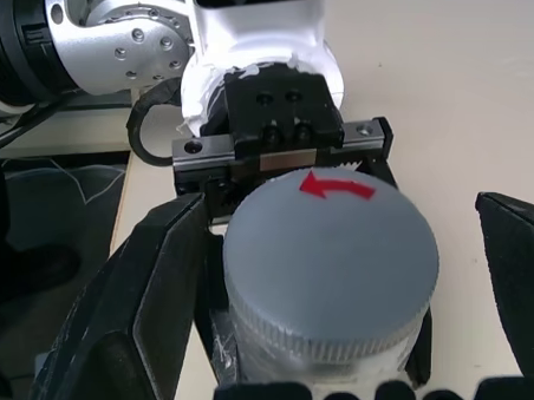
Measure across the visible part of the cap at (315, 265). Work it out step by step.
Actual span ≈ 4.8 cm
Endpoints: (225, 265), (437, 265)
Span in the image = 437 - 225 = 212 px
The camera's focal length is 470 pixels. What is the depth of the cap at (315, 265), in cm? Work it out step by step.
Distance = focal length · actual span / span in the image = 470 · 4.8 / 212 = 10.6 cm
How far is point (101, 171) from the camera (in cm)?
122.3
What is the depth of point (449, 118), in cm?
44.0
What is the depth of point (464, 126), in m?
0.432
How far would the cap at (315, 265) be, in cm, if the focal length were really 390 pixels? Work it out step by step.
Distance = focal length · actual span / span in the image = 390 · 4.8 / 212 = 8.8 cm
